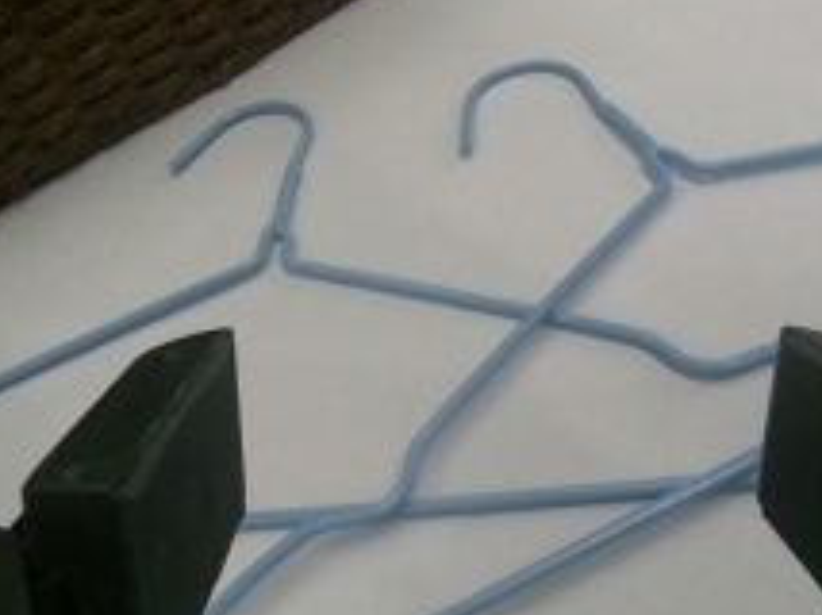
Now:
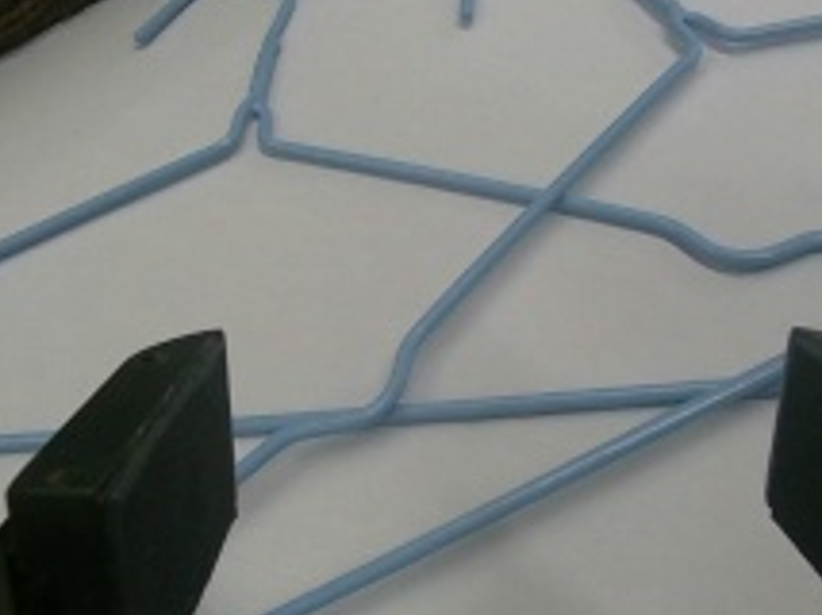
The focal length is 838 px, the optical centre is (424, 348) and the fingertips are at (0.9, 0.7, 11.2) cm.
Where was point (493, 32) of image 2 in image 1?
[490, 163]
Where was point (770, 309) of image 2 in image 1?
[736, 412]
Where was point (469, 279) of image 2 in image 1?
[471, 387]
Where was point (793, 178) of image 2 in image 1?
[755, 295]
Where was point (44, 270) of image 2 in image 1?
[88, 378]
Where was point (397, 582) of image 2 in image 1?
out of view
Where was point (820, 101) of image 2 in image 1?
[778, 226]
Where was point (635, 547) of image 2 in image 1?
out of view
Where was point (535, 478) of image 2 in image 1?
[533, 563]
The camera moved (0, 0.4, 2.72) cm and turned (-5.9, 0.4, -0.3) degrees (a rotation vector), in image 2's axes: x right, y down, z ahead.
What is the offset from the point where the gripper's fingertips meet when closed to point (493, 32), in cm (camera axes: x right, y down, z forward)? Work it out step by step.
Same point in image 1: (490, 163)
Lens distortion: small
Without the rotation = (490, 163) rotated by (5.9, -0.4, 0.3) degrees = (487, 71)
Disparity in y = 71 - 32 = 39 px
Pixels from centre = 71 - 348 = -277 px
Depth = (focal length · move down - pixels from centre · move ahead) / disparity = (838 · 0.4 - (-277) · 2.72) / 39 = (335.2 - (-753.44)) / 39 = 1088.64 / 39 = 27.9 cm
Right of the camera = (x - centre x) · depth / focal length = (493 - 424) · 27.9 / 838 = 2.3 cm
Down from the camera = (y - centre y) · depth / focal length = (32 - 348) · 27.9 / 838 = -10.5 cm
From the fingertips = (right, down, depth) - fingertips = (2.3, -10.5, 27.9) - (0.9, 0.7, 11.2) = (1.4, -11.2, 16.7) cm
If I closed now, would that point be between the fingertips? no
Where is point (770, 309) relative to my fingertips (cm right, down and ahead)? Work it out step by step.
Same point in image 1: (736, 412)
Lens distortion: small
Without the rotation = (736, 412) rotated by (5.9, -0.4, 0.3) degrees = (728, 327)
Disparity in x = 728 - 770 = -42 px
Pixels from centre = 728 - 424 = 304 px
Depth = (focal length · move right - pixels from centre · move ahead) / disparity = (838 · 0 - 304 · 2.72) / (-42) = (0 - 826.88) / (-42) = -826.88 / (-42) = 19.7 cm
Right of the camera = (x - centre x) · depth / focal length = (770 - 424) · 19.7 / 838 = 8.1 cm
Down from the camera = (y - centre y) · depth / focal length = (309 - 348) · 19.7 / 838 = -0.9 cm
From the fingertips = (right, down, depth) - fingertips = (8.1, -0.9, 19.7) - (0.9, 0.7, 11.2) = (7.2, -1.6, 8.5) cm
If I closed now, would that point be between the fingertips? no
